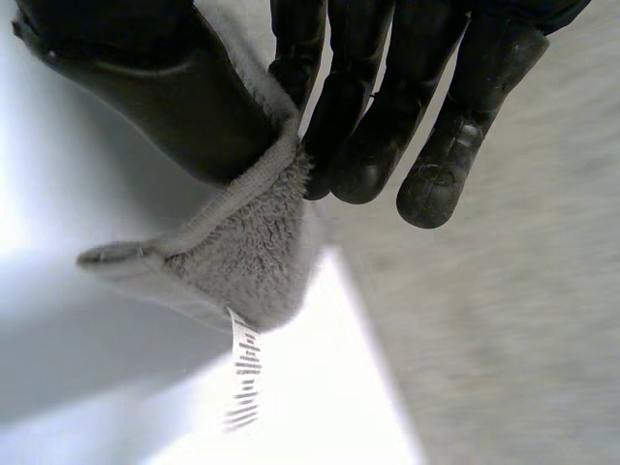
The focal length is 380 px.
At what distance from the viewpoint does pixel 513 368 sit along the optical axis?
1.784 ft

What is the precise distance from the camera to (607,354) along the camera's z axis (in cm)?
49.5

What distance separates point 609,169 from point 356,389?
17.60 inches

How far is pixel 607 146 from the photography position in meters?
0.499

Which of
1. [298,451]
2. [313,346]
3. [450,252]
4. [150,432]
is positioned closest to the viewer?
[150,432]

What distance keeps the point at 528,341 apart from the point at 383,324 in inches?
8.31

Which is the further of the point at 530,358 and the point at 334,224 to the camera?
the point at 334,224

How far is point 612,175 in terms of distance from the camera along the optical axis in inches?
19.54

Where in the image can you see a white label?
(244, 373)

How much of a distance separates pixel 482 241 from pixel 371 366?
0.257 m

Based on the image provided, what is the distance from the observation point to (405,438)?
1.941 ft

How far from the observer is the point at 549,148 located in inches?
20.81

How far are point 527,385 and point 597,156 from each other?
32.8 cm

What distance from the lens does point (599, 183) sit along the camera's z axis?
50.3 cm

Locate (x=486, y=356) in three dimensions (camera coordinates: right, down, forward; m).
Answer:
(0.266, 0.187, 0.561)

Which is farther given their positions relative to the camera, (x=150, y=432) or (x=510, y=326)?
(x=510, y=326)

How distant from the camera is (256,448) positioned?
0.321 meters

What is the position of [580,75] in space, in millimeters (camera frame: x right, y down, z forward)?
(373, -210, 514)
